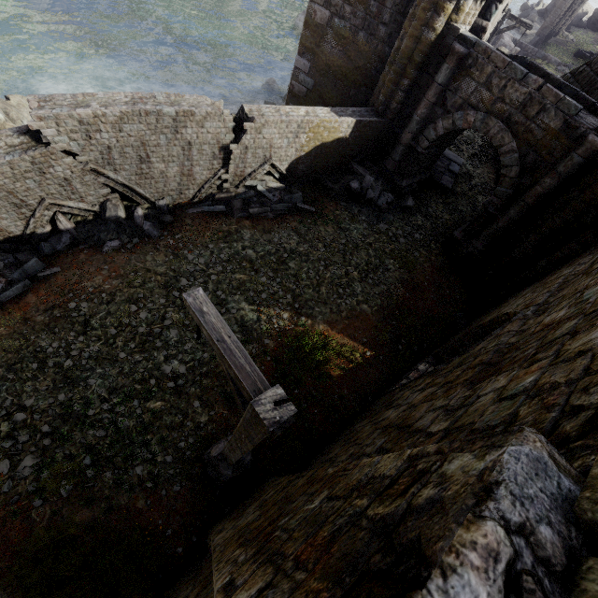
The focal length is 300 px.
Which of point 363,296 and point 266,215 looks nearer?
point 363,296

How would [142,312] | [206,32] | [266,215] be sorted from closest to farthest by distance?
[142,312] < [266,215] < [206,32]

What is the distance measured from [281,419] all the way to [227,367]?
709mm

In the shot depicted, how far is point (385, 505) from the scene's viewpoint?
1.34 meters

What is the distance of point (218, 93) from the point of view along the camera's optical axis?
18000 millimetres

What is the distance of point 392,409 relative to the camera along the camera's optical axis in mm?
5168

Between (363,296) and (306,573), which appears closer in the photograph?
(306,573)

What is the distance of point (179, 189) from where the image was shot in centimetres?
923

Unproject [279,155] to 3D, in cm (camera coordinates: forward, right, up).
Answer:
(977, -63, 468)

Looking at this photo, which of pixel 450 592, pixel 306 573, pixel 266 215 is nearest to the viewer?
pixel 450 592

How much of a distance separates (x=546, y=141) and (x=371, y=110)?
18.4 feet

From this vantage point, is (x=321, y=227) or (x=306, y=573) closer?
(x=306, y=573)

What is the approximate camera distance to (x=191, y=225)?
9180 mm

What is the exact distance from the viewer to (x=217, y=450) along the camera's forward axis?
533 centimetres

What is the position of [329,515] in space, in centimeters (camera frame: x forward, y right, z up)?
(173, 18, -125)

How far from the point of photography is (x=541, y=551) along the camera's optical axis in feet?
2.81

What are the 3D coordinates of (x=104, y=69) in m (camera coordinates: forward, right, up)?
(17.86, -11.64, 13.70)

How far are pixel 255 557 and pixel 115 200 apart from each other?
9.23 m

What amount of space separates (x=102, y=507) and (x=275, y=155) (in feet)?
32.4

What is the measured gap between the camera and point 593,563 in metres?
0.82

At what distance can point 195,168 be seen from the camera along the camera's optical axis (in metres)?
8.96

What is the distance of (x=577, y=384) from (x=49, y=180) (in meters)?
10.1

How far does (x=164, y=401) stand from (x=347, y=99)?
12.9 meters
